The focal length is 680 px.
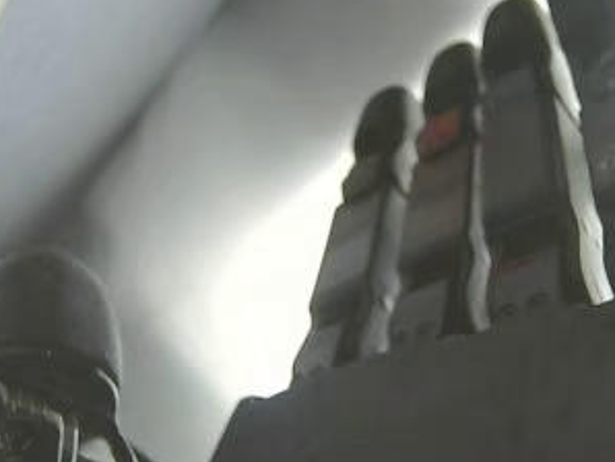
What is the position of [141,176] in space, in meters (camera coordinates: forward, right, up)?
(0.449, -0.105, 0.035)

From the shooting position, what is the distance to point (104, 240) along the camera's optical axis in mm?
495

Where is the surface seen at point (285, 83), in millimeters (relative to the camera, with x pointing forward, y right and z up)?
(375, -11, 81)

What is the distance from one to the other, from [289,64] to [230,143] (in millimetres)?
65

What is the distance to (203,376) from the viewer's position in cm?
49.3

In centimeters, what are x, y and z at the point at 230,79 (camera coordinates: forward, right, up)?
(39.0, -4.3, 8.6)

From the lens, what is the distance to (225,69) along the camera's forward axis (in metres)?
0.388

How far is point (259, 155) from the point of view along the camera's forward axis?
0.403 meters

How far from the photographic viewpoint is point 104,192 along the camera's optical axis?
47.9 centimetres

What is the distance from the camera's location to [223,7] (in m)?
0.370

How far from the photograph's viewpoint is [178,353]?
0.492 meters

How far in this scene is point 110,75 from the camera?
0.342 meters

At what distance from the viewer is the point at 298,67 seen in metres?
0.367
